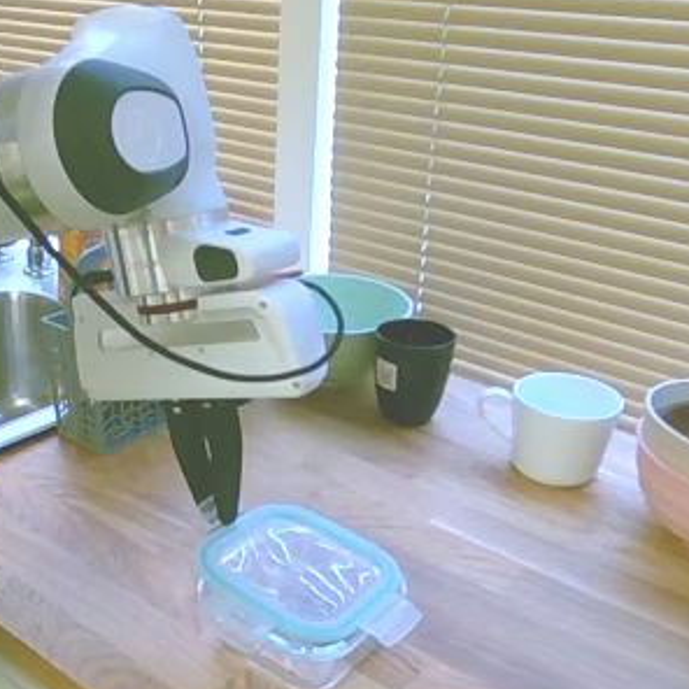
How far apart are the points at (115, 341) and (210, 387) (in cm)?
9.0
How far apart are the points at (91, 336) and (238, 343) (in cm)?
13.2
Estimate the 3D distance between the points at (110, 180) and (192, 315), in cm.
13.7
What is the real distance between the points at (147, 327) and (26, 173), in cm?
16.8
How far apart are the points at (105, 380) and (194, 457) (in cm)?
9.0
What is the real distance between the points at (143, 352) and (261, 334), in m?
0.105
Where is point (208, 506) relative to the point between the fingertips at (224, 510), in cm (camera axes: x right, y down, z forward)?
-1.2, -0.4, -0.7
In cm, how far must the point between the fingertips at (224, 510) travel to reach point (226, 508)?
1.5
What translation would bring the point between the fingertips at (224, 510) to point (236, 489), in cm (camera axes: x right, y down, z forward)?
0.9, -1.6, -0.9
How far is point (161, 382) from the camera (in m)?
0.660
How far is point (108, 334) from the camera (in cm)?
67.8
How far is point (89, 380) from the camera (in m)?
0.702
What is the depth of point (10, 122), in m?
0.505
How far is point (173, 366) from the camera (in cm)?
64.9
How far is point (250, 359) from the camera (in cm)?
60.9
